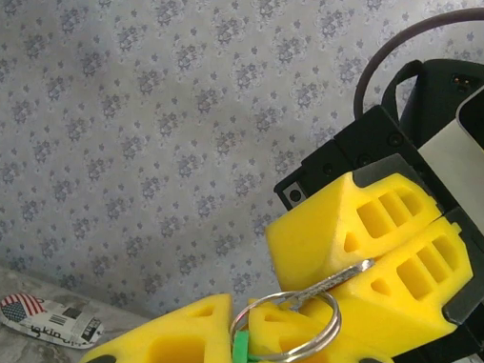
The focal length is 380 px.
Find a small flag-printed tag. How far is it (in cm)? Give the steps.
Location: (52, 322)
Edges: (0, 306), (100, 336)
Apparent span = sqrt((100 - 0)^2 + (336 - 306)^2) = 104 px
True span: about 16.2 cm
Depth = focal length * true span / apparent span = 380 * 16.2 / 104 = 59.2 cm
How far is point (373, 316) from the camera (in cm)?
9.2
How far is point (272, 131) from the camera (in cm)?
70.2
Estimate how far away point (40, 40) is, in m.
0.71
